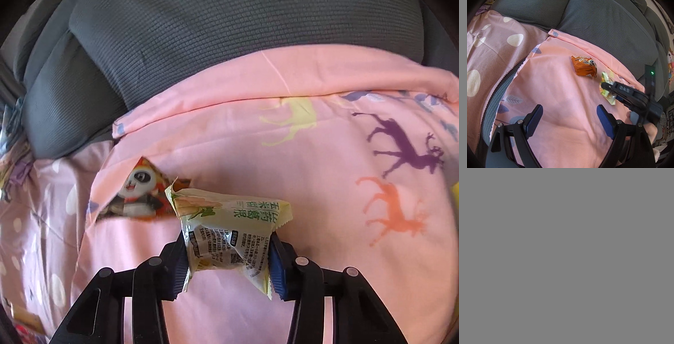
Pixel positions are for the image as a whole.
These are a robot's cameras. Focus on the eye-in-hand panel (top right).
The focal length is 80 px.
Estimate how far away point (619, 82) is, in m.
0.132
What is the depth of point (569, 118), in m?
0.154
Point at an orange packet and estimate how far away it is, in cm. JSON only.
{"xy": [584, 67], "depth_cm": 19.4}
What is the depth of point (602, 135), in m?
0.162
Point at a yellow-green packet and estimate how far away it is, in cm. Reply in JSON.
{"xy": [606, 80], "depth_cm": 19.1}
